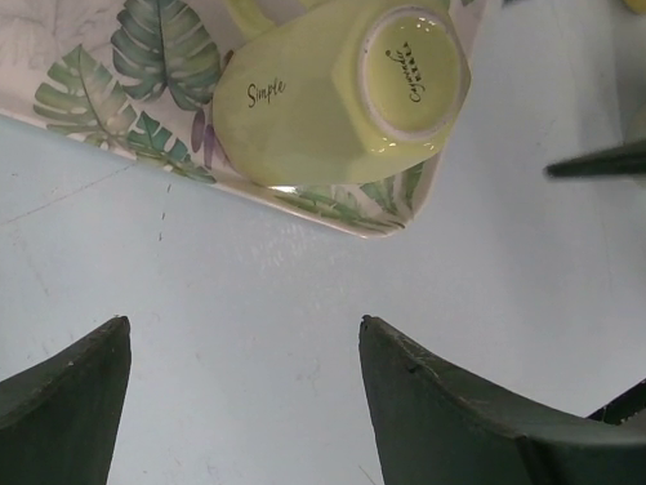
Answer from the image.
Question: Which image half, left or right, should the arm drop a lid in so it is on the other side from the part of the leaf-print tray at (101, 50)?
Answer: right

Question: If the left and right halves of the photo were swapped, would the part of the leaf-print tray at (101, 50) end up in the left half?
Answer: no

